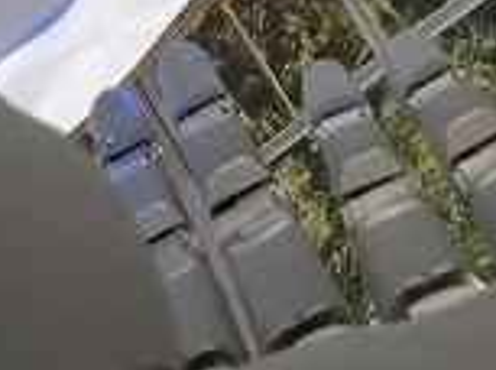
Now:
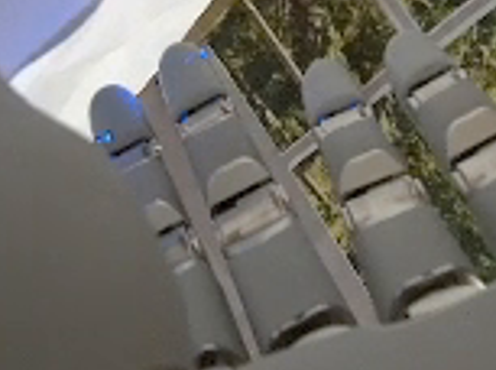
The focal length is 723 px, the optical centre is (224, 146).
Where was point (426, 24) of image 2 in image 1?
[391, 33]
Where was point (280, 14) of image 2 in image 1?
[255, 19]
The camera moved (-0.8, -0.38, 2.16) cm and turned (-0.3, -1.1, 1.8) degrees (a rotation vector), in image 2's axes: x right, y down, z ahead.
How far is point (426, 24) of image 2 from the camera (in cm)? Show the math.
In image 1: (391, 33)
Lens distortion: small, but non-square pixels can throw off triangulation
Estimated depth ≈ 44.8 cm
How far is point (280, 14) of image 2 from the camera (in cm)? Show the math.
In image 1: (255, 19)
Lens distortion: small, but non-square pixels can throw off triangulation
Estimated depth ≈ 48.4 cm
